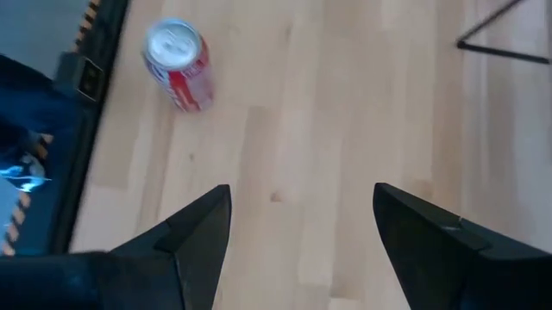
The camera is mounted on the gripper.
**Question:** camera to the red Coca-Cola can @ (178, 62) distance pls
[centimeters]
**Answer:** Around 27.1 centimeters

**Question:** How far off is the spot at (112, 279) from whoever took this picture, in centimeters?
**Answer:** Around 3.9 centimeters

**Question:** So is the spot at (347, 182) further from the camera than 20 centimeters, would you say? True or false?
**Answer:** True

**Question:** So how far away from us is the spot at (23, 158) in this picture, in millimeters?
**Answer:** Around 347 millimeters

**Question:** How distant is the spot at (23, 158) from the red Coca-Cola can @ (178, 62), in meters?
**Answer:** Around 0.250 meters

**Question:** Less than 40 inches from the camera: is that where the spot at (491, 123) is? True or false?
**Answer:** True

